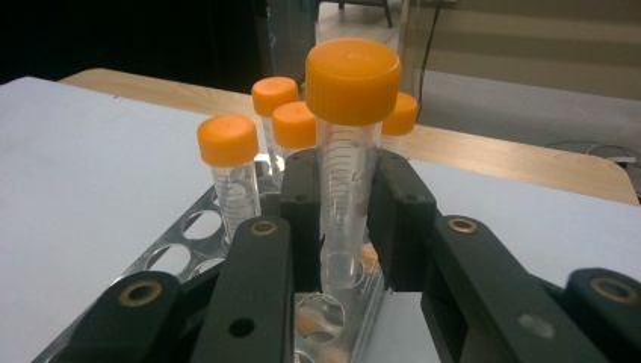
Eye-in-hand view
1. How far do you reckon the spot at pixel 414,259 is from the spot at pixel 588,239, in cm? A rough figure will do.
approx 24 cm
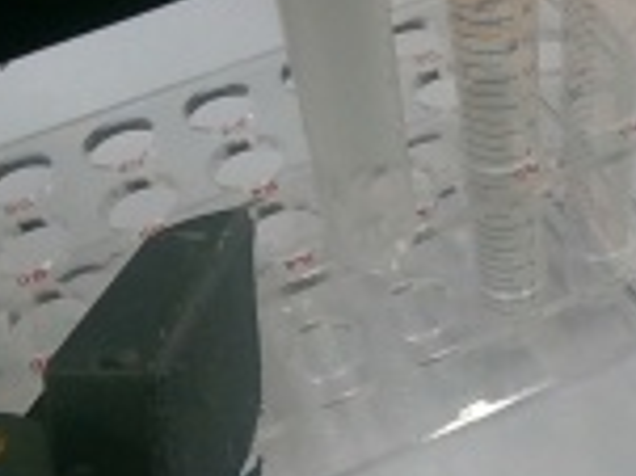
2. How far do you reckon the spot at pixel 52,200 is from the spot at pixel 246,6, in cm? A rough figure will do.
approx 21 cm
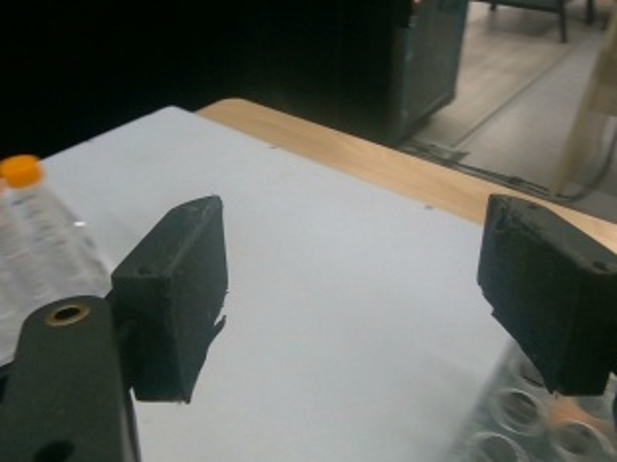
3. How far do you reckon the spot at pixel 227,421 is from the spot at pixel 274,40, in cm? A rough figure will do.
approx 142 cm
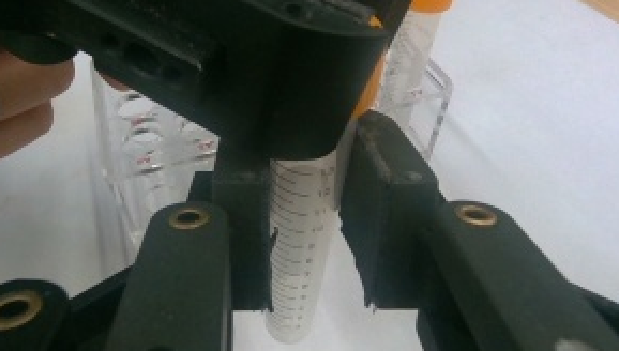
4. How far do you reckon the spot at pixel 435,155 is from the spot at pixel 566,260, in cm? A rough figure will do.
approx 8 cm
